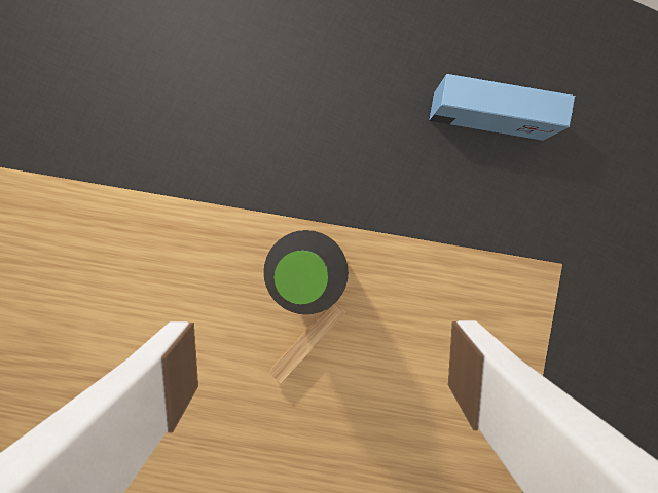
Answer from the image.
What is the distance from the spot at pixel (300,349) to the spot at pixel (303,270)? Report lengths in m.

approx. 0.136 m

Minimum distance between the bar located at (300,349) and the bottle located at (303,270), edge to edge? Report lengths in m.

approx. 0.008 m

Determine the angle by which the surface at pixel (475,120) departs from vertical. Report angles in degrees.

approx. 0 degrees

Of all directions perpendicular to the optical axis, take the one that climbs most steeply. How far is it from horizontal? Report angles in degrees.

approx. 1 degree

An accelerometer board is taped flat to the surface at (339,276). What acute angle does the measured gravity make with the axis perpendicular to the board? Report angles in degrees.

approx. 60 degrees

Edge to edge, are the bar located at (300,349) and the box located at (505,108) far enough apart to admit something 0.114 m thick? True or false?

true

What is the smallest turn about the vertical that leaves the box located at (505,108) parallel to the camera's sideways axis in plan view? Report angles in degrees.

approx. 10 degrees

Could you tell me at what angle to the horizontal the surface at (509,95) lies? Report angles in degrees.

approx. 0 degrees

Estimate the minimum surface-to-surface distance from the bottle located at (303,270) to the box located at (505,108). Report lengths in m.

approx. 0.134 m

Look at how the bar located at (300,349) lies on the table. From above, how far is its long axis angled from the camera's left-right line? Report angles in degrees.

approx. 47 degrees

